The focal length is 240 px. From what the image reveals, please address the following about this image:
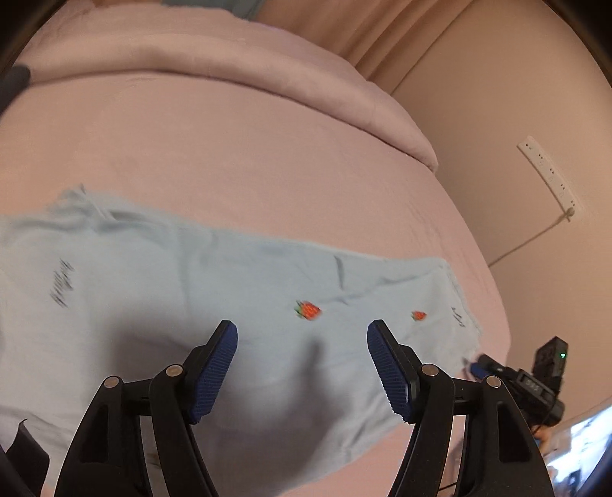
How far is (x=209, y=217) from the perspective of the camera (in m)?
0.199

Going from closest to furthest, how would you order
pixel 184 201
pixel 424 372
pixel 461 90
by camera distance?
1. pixel 424 372
2. pixel 184 201
3. pixel 461 90

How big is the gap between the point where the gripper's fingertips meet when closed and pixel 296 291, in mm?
75

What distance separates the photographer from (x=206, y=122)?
272 millimetres

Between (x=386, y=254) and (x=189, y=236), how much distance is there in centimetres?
24.0

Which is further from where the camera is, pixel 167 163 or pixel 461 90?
pixel 461 90

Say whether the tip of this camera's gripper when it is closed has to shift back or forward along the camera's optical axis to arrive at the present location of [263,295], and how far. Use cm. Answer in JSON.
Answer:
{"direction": "forward", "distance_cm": 5.7}

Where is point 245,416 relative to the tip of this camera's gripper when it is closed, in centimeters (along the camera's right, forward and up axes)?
(-3.8, 0.1, -7.2)

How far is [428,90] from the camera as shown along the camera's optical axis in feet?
3.163

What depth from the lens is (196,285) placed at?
0.163m

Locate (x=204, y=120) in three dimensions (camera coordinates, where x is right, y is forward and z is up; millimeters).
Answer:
(-139, 273, 197)

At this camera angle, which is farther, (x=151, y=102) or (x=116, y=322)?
(x=151, y=102)

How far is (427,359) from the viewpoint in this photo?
0.239m

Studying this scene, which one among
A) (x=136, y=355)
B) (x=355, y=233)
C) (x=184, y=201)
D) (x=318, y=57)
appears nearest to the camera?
(x=136, y=355)

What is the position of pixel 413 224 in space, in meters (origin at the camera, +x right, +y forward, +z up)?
(0.201, 0.397, 0.063)

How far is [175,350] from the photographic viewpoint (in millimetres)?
134

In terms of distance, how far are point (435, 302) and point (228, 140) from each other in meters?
0.363

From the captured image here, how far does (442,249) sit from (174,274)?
45.3 centimetres

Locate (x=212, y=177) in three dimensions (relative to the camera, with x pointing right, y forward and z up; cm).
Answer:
(-9.4, 22.6, 8.5)

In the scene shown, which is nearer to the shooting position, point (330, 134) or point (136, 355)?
point (136, 355)

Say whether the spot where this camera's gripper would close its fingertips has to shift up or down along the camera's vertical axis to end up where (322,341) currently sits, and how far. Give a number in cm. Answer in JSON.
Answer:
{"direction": "down", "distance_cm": 3.5}

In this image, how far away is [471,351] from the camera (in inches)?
10.93

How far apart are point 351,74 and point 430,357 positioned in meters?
0.872

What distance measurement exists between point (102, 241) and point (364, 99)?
0.597 meters

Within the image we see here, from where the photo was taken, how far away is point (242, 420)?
0.129 m

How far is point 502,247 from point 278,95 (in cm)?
99.8

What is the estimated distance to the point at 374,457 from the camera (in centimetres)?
15.2
